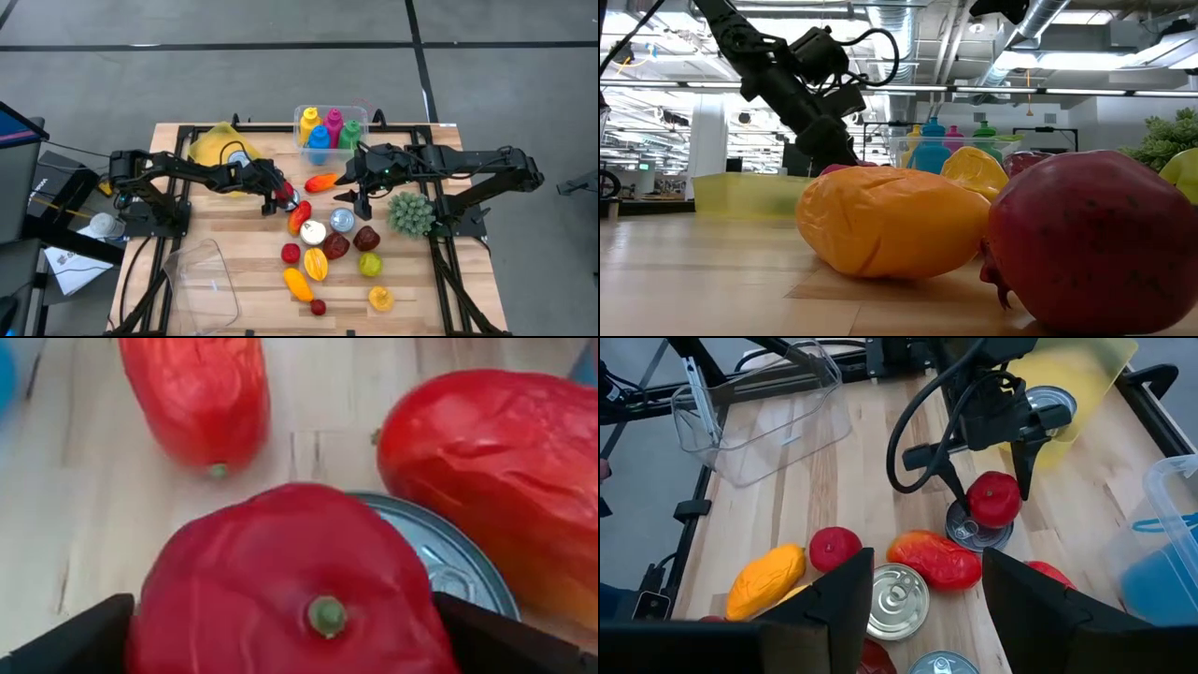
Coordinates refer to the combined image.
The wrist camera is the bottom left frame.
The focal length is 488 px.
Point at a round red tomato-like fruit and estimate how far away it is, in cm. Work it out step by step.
Location: (295, 637)
Endpoints: (129, 639), (448, 639)
Span in pixels = 448 − 129 = 319 px
Actual span ≈ 5.5 cm
Depth = focal length × actual span ÷ span in pixels = 488 × 5.5 ÷ 319 = 8.4 cm
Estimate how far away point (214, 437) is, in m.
0.166
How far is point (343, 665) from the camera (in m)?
0.076
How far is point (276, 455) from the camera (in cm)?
19.5
